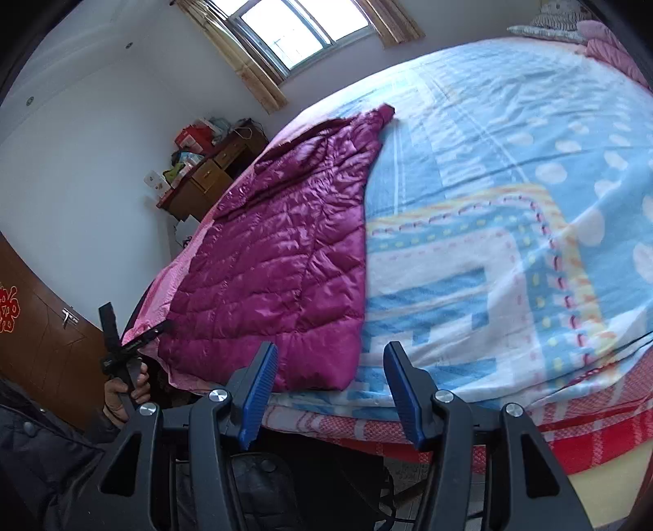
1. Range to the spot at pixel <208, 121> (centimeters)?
Roughly 205.7 centimeters.
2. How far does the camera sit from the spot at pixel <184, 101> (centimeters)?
Roughly 200.6 centimeters.
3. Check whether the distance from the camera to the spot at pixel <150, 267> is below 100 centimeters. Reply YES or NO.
NO.
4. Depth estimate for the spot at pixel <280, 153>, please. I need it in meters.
Roughly 0.562 meters.
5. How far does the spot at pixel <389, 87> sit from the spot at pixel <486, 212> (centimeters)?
Roughly 70.2 centimeters.
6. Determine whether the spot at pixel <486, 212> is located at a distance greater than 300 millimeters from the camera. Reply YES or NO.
NO.
